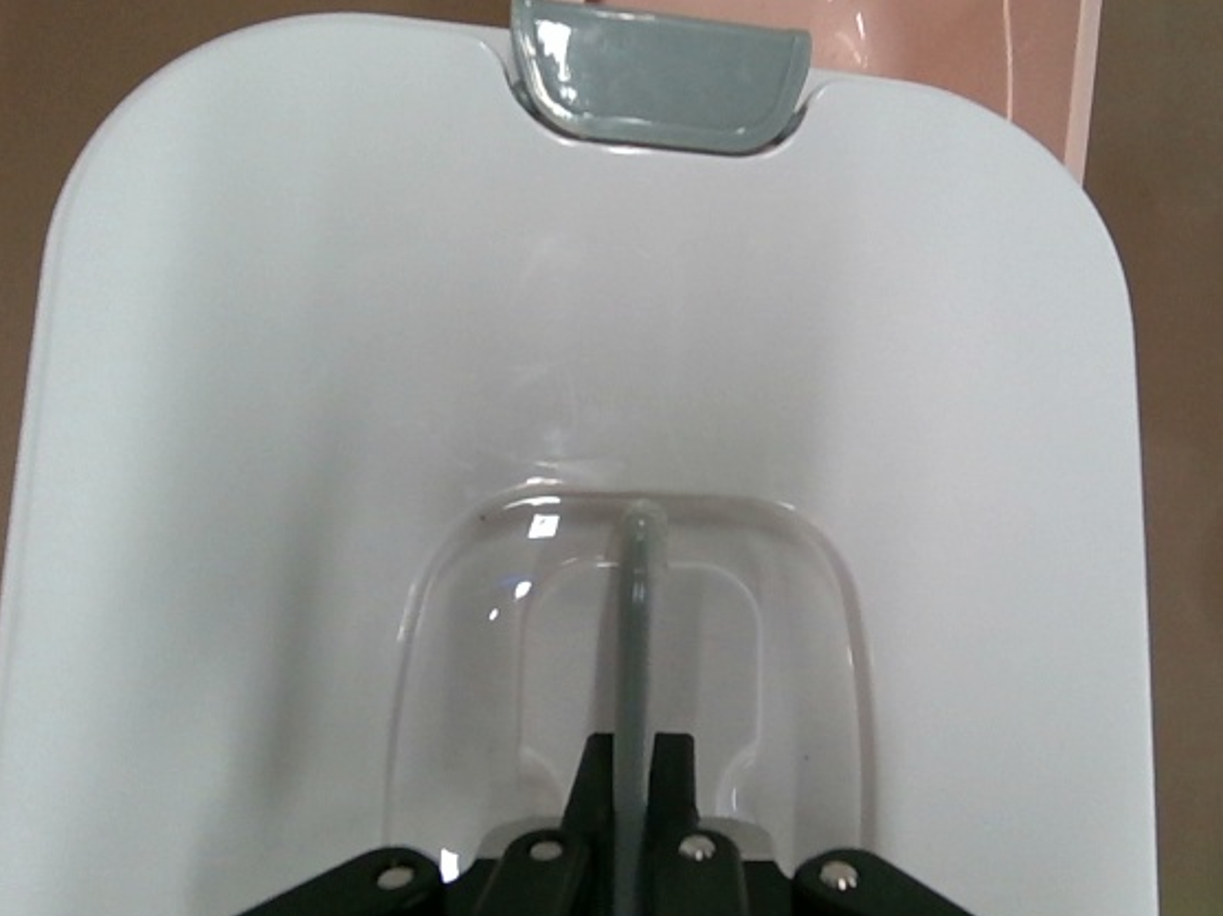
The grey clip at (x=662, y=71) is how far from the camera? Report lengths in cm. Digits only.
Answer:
17.7
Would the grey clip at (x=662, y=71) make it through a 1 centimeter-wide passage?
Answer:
no
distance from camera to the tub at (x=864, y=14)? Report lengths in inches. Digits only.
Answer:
17.8
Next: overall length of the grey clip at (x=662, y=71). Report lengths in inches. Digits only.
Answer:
2.4
